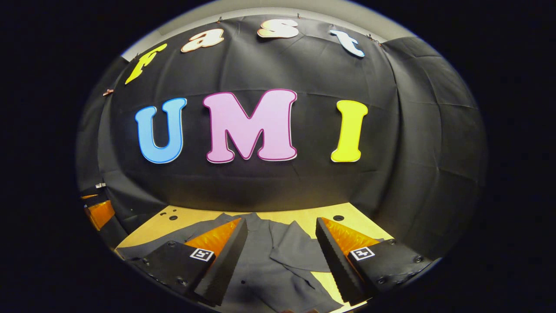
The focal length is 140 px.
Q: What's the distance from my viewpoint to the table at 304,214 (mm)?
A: Approximately 616 mm.
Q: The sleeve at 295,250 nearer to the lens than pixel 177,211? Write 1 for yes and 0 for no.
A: 1
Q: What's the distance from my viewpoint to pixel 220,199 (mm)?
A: Approximately 608 mm.
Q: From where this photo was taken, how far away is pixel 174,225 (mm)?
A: Approximately 452 mm.
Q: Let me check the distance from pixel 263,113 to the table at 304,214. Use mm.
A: Approximately 538 mm.
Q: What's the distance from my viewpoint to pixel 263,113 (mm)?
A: Approximately 478 mm.
